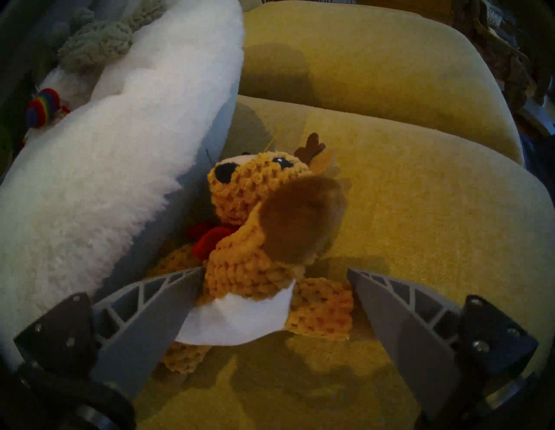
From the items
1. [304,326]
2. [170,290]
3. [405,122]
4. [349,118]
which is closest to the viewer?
[170,290]

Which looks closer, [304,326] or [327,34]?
[304,326]

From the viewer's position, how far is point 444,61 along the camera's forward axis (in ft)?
0.90

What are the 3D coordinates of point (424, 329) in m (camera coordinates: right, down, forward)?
(0.044, 0.034, 0.055)

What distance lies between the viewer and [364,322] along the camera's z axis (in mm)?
102

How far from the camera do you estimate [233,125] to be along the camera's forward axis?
0.23m

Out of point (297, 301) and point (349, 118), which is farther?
point (349, 118)

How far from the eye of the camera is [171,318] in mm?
80

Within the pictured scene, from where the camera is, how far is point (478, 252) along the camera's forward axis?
0.412ft

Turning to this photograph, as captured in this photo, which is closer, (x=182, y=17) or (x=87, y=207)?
(x=87, y=207)

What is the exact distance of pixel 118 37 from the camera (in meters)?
0.11

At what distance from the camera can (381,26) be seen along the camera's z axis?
0.35 m

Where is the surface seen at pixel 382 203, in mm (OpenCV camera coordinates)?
(81, -10, 158)

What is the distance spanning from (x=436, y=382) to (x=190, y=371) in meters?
0.13

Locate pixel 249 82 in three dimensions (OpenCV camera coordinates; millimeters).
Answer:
(-44, -217, 323)

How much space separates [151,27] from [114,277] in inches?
6.41

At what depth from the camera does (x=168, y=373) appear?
12.2cm

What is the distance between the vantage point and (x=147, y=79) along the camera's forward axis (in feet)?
0.32

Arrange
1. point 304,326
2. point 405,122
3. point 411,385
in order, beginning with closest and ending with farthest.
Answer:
1. point 411,385
2. point 304,326
3. point 405,122

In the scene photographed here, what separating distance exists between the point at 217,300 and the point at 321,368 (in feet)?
0.24

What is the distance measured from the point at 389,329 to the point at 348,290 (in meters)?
0.04

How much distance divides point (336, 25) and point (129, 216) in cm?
50.7

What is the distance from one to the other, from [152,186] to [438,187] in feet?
0.66
